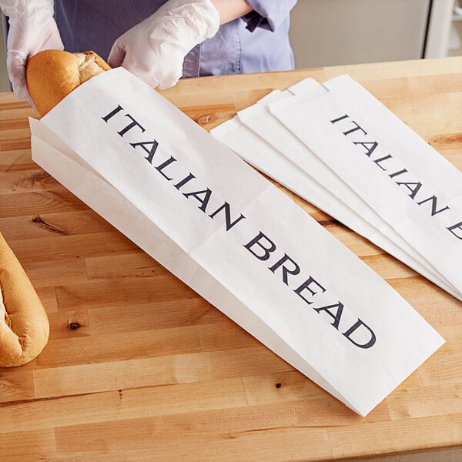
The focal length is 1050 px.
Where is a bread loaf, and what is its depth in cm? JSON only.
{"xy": [59, 75], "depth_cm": 119.1}
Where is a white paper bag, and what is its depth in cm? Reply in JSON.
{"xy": [231, 238], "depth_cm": 113.1}
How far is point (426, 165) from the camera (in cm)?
123.9
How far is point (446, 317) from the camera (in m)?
1.112
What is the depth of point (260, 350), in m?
1.087
